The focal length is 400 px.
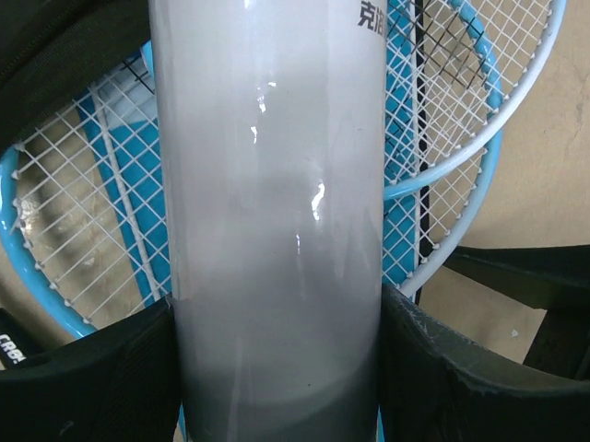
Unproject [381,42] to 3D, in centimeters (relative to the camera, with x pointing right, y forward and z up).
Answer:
(2.1, 9.4, 4.3)

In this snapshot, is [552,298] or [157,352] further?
[552,298]

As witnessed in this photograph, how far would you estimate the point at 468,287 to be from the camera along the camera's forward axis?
24.7 centimetres

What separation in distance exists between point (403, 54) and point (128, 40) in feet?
0.443

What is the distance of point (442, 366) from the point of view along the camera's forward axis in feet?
0.248

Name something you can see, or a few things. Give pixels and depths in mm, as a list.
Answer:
- black racket shaft (2,338): 164 mm
- white tube (272,167): 84 mm

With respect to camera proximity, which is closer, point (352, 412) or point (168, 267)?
point (352, 412)

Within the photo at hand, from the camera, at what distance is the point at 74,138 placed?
0.178 meters

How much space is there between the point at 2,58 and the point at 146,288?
0.354 ft

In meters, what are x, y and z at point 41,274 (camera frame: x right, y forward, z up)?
(-0.105, 0.168, -0.022)

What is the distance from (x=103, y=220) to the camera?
18.3cm

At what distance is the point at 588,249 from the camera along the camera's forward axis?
0.159 meters

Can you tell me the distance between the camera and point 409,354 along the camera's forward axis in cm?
9.2

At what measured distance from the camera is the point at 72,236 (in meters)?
0.181

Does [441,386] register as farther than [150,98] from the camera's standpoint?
No

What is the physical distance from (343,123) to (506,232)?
212mm

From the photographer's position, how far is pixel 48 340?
0.179 meters

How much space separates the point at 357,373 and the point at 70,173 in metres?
0.153
